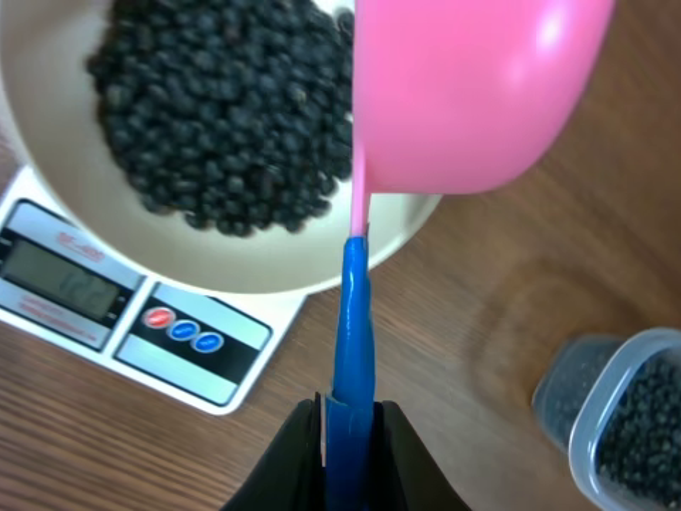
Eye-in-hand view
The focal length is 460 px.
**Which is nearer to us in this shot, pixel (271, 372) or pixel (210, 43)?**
pixel (210, 43)

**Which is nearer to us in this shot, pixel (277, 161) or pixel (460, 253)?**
pixel (277, 161)

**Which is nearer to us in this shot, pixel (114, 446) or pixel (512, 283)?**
pixel (114, 446)

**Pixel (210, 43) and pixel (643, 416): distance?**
approx. 34.2 cm

